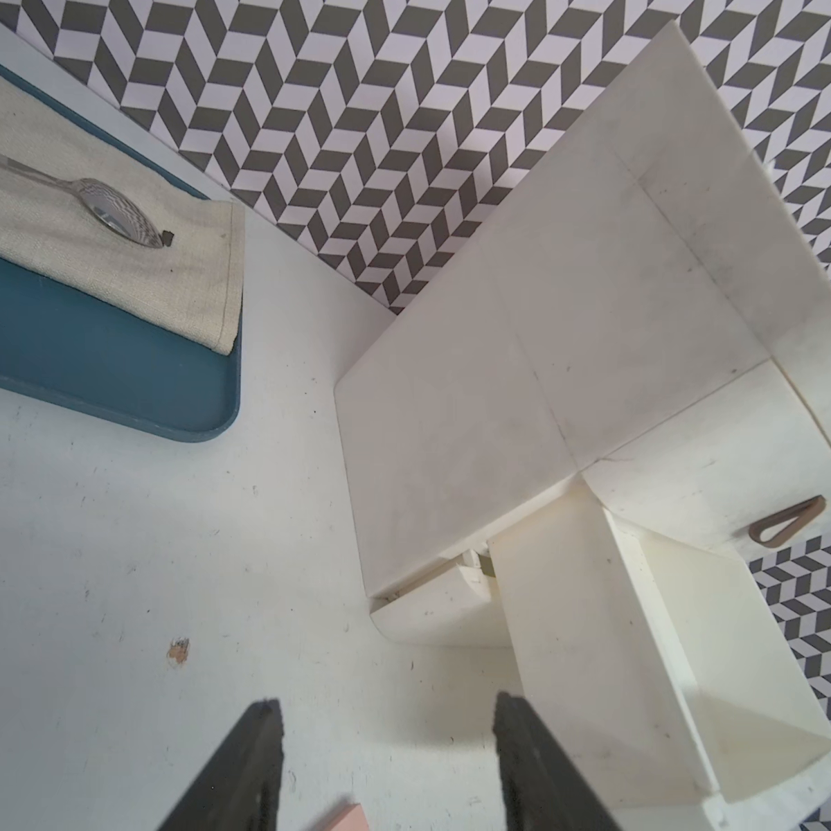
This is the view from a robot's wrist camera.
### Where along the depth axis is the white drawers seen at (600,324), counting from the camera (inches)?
I'd estimate 8.6 inches.

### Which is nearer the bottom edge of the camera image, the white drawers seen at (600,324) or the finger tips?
The finger tips are nearer the bottom of the camera image than the white drawers seen at (600,324).

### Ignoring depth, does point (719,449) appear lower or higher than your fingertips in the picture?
Point (719,449) is higher in the picture.

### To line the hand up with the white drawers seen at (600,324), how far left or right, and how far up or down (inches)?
4.2 inches to the right and 1.5 inches up to line up with the white drawers seen at (600,324).

